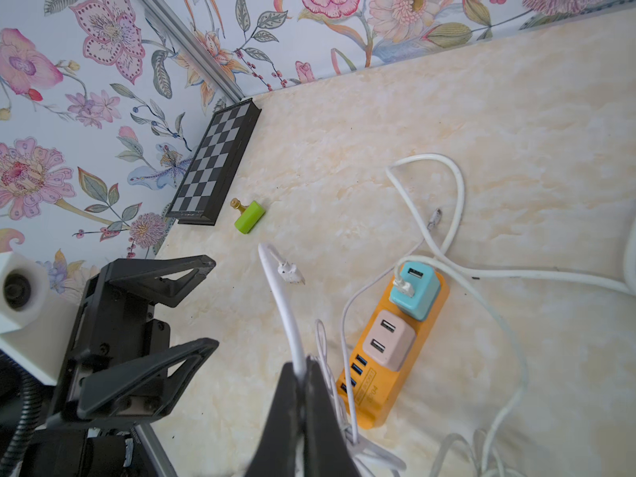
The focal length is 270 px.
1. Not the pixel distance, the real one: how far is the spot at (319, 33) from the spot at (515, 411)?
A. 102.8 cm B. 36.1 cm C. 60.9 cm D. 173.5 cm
C. 60.9 cm
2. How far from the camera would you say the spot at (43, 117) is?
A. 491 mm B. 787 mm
A. 491 mm
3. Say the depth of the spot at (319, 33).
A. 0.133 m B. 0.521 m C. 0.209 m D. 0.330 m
B. 0.521 m
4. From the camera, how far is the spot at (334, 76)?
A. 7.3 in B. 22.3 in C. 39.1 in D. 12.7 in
B. 22.3 in
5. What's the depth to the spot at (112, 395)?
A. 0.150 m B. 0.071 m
A. 0.150 m
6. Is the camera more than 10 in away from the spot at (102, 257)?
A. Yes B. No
A. Yes
